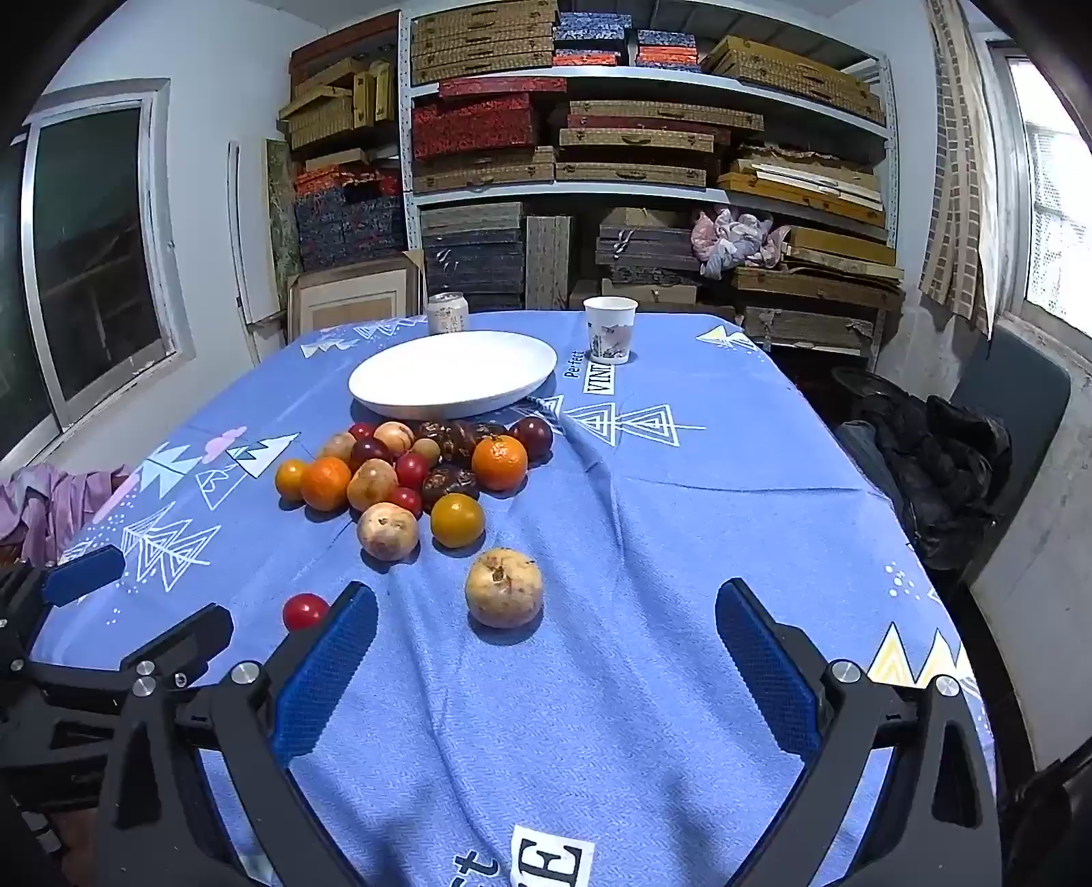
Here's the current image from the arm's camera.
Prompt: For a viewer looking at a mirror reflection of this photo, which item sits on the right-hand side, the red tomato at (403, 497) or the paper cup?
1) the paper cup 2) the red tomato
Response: 2

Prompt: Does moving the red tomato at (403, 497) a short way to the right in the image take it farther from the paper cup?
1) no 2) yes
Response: 1

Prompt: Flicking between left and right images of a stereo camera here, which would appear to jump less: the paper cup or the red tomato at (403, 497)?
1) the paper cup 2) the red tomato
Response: 1

